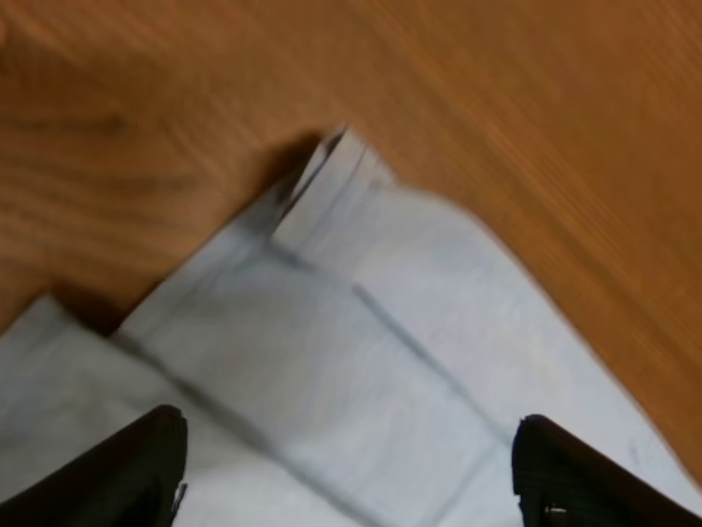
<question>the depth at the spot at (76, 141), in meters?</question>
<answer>roughly 0.153 meters</answer>
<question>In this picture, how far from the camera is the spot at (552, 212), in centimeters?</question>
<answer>roughly 23.1 centimeters</answer>
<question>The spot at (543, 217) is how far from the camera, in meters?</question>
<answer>roughly 0.229 meters</answer>
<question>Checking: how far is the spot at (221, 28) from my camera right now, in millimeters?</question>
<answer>roughly 167 millimeters</answer>
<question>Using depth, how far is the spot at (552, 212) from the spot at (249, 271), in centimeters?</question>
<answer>roughly 14.9 centimeters</answer>
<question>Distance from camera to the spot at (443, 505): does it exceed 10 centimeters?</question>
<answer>yes</answer>
